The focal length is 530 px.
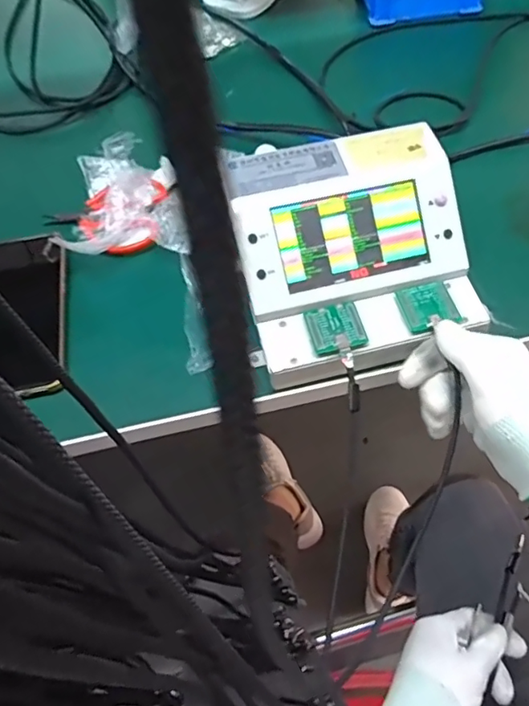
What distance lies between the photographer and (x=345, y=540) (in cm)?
110.4

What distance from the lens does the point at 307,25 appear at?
723 millimetres

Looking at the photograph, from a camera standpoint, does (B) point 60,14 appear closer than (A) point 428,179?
No

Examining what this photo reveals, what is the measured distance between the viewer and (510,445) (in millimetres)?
320

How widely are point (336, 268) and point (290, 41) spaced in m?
0.455

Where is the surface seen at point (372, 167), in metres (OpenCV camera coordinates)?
(0.083, -0.137, 0.410)

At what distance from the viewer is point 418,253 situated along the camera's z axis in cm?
40.7

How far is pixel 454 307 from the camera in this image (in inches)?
15.38

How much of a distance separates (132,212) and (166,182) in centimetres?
5.2

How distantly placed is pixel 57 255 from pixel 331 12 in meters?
0.497

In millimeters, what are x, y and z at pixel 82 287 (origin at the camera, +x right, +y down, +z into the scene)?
(-153, -52, 484)

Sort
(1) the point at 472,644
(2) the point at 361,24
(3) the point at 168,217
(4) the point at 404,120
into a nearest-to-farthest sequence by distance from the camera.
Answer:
(1) the point at 472,644 → (3) the point at 168,217 → (4) the point at 404,120 → (2) the point at 361,24

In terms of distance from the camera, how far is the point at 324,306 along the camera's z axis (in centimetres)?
40.6

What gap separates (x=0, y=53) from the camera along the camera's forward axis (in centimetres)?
68.2

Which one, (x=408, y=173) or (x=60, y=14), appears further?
(x=60, y=14)

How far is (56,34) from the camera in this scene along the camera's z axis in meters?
0.695

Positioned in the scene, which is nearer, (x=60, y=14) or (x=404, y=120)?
(x=404, y=120)

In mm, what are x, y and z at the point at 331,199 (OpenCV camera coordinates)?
(51, -111, 403)

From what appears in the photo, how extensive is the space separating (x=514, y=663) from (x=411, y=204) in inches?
14.54

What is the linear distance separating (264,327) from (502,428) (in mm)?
184

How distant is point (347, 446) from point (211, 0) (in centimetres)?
80.9

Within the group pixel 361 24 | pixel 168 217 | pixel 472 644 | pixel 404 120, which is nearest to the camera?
pixel 472 644

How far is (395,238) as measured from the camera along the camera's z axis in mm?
409
